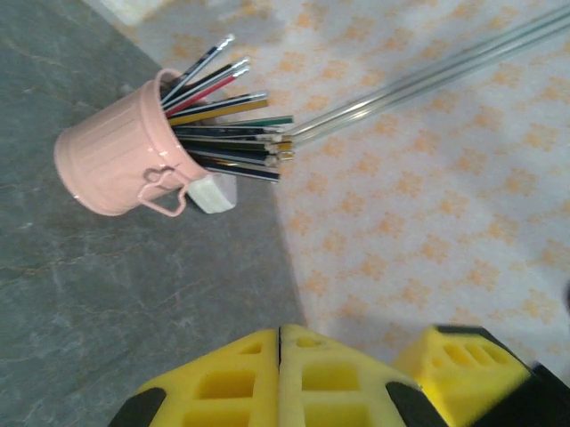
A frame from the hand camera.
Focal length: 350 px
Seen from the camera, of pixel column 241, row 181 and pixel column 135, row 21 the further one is pixel column 241, row 181.
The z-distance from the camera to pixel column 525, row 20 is 65.9 cm.
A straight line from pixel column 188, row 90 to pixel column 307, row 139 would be 53.2 cm long.
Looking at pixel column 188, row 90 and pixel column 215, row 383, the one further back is pixel column 188, row 90.
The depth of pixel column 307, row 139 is 82.1 cm.
